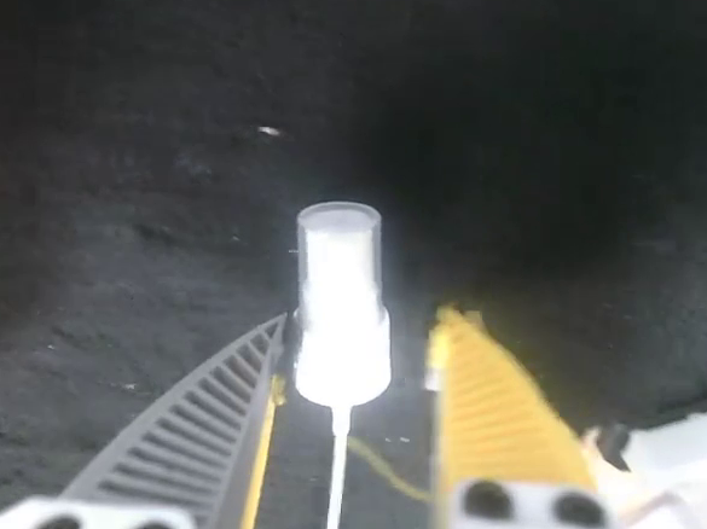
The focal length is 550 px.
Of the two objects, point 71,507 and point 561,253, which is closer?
point 71,507

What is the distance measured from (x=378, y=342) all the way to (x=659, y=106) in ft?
0.259

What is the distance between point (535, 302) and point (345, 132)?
64mm

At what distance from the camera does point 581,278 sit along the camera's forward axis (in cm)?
13.6

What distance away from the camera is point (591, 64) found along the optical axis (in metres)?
0.115

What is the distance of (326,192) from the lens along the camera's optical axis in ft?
0.424

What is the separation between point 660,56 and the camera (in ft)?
0.375

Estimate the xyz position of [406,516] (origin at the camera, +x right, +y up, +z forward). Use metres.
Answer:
(0.016, -0.077, 0.171)

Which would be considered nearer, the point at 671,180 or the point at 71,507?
the point at 71,507

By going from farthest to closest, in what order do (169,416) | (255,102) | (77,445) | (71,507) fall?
(77,445) > (255,102) > (169,416) > (71,507)

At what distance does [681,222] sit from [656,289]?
0.018 metres

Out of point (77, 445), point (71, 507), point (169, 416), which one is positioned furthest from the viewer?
point (77, 445)

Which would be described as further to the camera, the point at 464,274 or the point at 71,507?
the point at 464,274

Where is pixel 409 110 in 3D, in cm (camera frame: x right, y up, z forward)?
(1.2, 3.4, 12.1)

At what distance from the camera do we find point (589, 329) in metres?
0.142

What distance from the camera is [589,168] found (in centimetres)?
12.4

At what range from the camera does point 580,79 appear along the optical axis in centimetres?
11.6

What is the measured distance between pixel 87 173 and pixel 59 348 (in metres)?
0.051

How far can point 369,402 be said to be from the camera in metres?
0.154

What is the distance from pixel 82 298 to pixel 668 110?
5.78 inches

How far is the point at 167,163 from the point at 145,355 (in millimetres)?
55

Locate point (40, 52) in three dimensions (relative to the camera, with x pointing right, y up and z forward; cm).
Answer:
(-6.8, 4.6, 11.9)

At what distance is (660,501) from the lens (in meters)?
0.158
